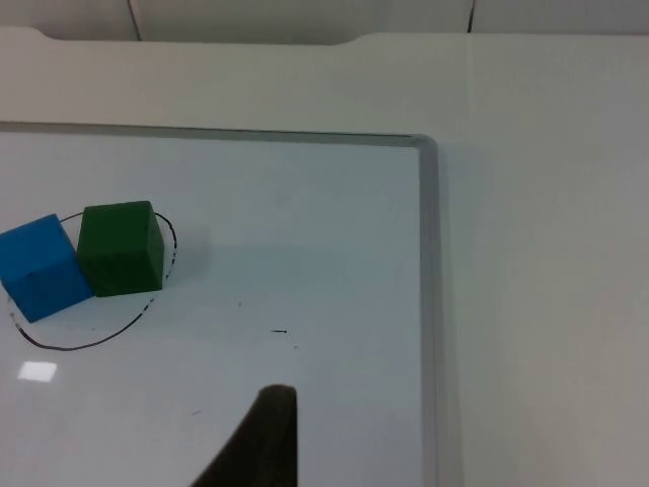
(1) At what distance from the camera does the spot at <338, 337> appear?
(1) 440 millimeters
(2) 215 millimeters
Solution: (1)
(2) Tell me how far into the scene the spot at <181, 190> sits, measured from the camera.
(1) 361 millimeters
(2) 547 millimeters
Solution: (2)
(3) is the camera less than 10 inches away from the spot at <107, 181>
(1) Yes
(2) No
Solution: (2)
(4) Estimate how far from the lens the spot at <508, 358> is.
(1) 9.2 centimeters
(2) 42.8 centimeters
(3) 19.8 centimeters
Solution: (2)
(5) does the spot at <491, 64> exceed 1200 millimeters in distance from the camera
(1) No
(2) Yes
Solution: (1)
